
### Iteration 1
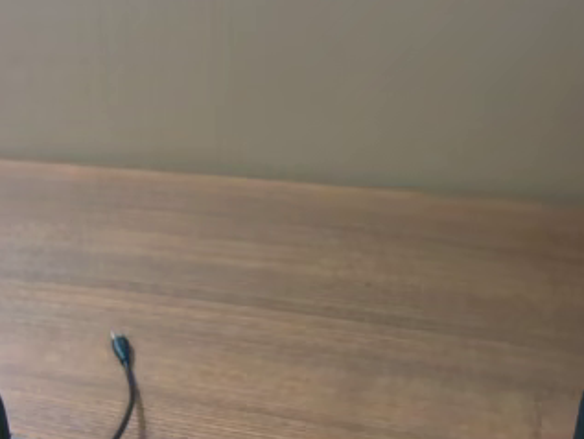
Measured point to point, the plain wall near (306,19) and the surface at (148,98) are 19.5 centimeters apart.
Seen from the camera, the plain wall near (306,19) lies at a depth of 57.7 centimeters.
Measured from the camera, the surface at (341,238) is 53.4 centimeters away.

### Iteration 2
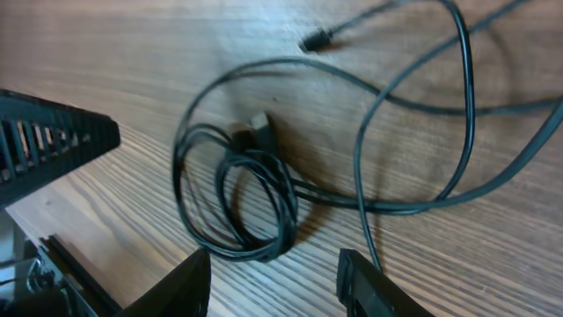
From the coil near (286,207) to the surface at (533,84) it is 14.6 centimeters.
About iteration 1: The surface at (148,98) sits 64.8 centimeters from the camera.

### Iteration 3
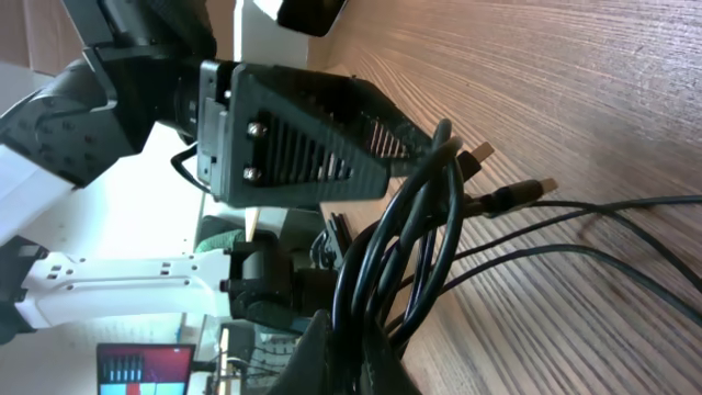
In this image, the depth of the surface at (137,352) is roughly 176.8 centimeters.
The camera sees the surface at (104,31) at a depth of 20.0 centimeters.
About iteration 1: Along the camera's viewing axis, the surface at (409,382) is 37.2 centimeters out.

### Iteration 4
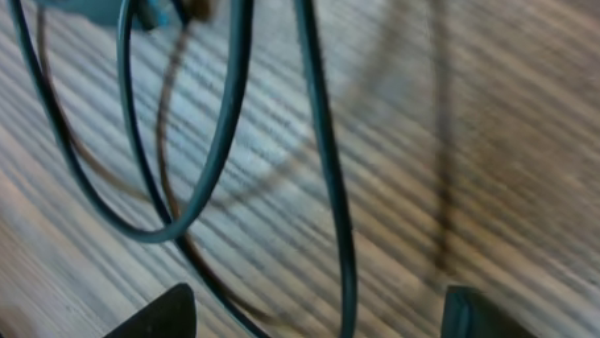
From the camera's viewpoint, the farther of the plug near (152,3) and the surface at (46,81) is the surface at (46,81).
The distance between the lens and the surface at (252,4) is 11.0 centimeters.
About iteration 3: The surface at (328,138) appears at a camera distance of 14.5 centimeters.
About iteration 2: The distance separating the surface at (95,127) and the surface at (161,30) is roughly 17.2 centimeters.
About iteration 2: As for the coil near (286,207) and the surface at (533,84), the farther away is the coil near (286,207).
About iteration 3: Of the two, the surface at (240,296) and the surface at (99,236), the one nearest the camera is the surface at (240,296).
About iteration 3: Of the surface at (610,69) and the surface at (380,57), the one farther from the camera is the surface at (380,57).
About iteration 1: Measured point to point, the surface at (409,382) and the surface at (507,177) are 31.9 centimeters apart.
